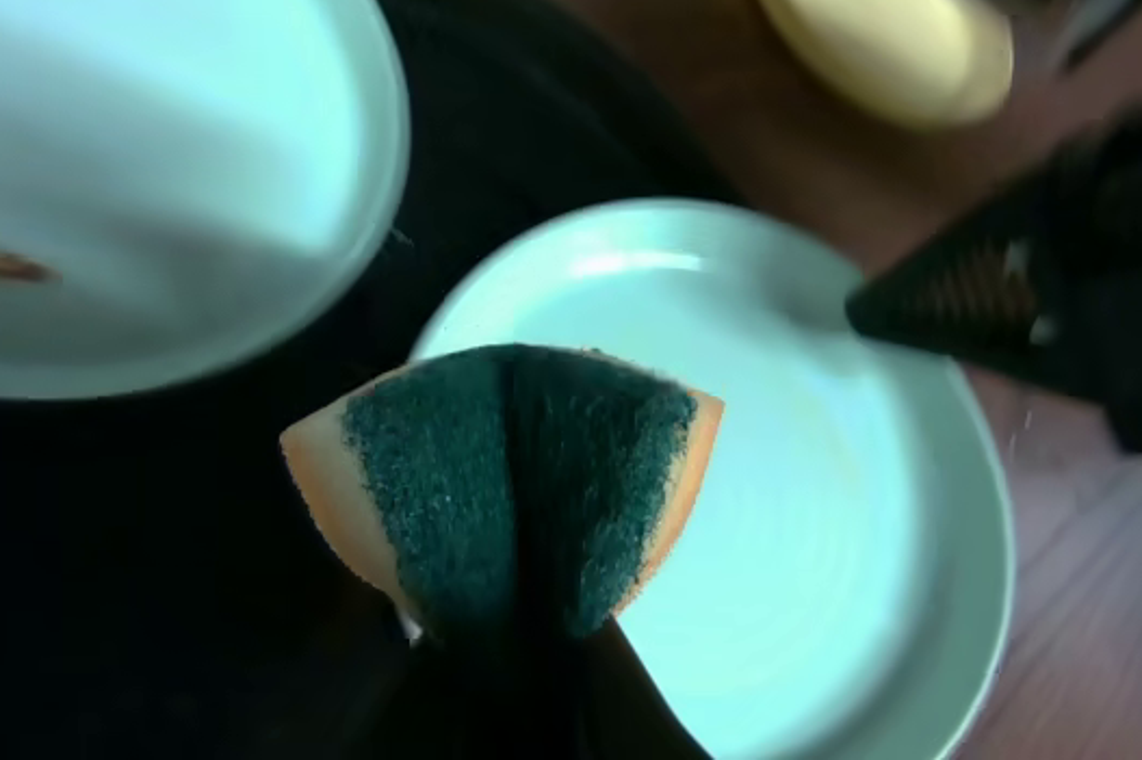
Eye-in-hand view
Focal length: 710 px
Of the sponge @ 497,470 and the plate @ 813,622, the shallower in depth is the sponge.
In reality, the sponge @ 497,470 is 32 millimetres wide.
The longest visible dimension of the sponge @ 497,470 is 46 millimetres.
